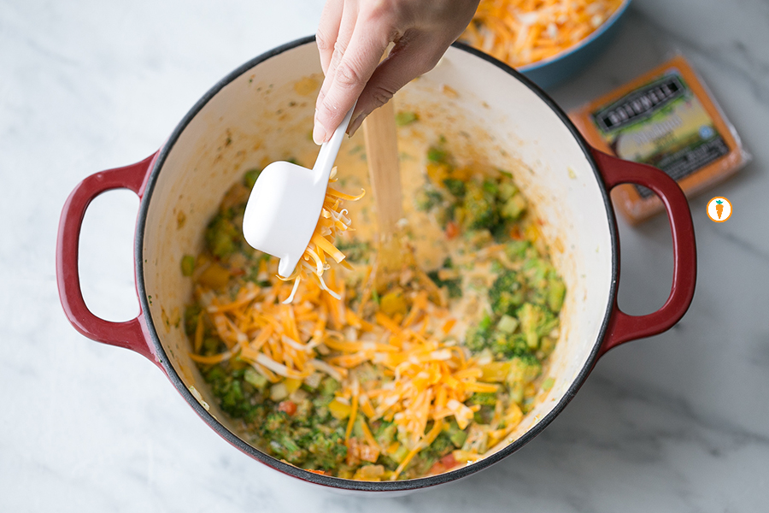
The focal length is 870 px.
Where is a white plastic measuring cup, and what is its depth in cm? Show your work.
Position in the image: (290, 204)
Opposite edges: (263, 250), (354, 105)
Size in the image = √((354 − 263)² + (250 − 105)²) = 171 px
Actual size ≈ 8.0 cm
Distance = focal length × actual size ÷ size in the image = 870 × 8.0 ÷ 171 = 40.7 cm
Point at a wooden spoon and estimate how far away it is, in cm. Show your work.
Position in the image: (385, 183)
Opposite edges: (380, 108), (390, 270)
Size in the image = √((390 − 380)² + (270 − 108)²) = 162 px
Actual size ≈ 8.9 cm
Distance = focal length × actual size ÷ size in the image = 870 × 8.9 ÷ 162 = 47.8 cm
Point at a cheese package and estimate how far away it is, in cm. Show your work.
Position in the image: (663, 134)
Opposite edges: (571, 112), (748, 158)
Size in the image = √((748 − 571)² + (158 − 112)²) = 183 px
Actual size ≈ 11.3 cm
Distance = focal length × actual size ÷ size in the image = 870 × 11.3 ÷ 183 = 53.7 cm
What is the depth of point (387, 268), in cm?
51.5
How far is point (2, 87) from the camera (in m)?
0.553
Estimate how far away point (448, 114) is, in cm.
52.1
